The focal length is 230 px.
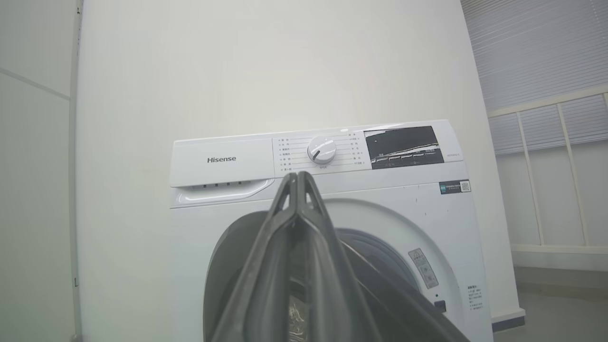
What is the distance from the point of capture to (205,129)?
1065 mm

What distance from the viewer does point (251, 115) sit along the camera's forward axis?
1.09 m

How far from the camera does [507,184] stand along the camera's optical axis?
1.51 m

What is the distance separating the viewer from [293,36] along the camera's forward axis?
1159mm

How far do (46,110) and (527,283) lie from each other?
2570 mm

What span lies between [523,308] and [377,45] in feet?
5.17

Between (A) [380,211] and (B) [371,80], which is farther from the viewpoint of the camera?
(B) [371,80]

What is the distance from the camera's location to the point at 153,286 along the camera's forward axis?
0.95 metres

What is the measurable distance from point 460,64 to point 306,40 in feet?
2.45

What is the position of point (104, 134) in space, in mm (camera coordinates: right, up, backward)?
(-894, 138, -1021)

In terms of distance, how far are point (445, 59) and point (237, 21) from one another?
1040mm

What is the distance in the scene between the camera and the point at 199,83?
1090mm

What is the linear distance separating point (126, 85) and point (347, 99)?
1045 millimetres

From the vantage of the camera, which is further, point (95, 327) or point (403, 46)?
point (403, 46)

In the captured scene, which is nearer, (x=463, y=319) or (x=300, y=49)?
(x=463, y=319)

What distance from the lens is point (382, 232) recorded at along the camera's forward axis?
1.540ft

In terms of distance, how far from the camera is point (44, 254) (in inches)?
32.22

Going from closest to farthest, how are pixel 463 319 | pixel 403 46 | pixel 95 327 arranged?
1. pixel 463 319
2. pixel 95 327
3. pixel 403 46

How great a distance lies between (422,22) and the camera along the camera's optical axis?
1175 millimetres

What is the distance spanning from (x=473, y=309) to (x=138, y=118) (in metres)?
1.33

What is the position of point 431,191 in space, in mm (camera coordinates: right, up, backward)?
(264, -55, -478)

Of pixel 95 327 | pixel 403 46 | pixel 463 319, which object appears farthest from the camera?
pixel 403 46

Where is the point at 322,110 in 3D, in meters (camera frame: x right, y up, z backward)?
(0.095, 0.264, -1.127)
